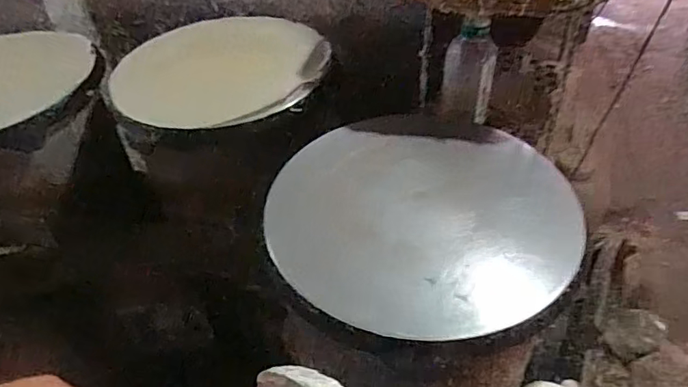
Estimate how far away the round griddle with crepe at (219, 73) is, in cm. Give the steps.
Edges: (108, 87), (331, 52)
Real size ≈ 40.4 cm
Size in pixels = √((331 − 108)² + (87 − 52)²) = 226 px
Focal length ≈ 530 px
Depth = focal length × real size / size in pixels = 530 × 40.4 / 226 = 94.7 cm
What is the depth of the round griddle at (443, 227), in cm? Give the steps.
Edges: (263, 227), (585, 227)
Real size ≈ 39.8 cm
Size in pixels = 585 − 263 = 322 px
Depth = focal length × real size / size in pixels = 530 × 39.8 / 322 = 65.5 cm
